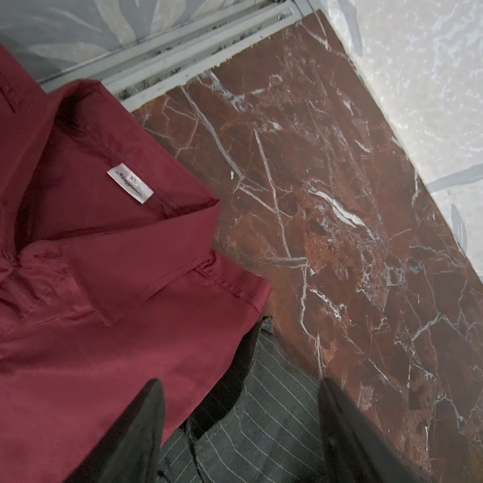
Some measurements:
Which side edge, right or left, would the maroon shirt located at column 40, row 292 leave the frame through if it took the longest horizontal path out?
right

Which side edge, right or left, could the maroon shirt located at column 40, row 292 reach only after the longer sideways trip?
right

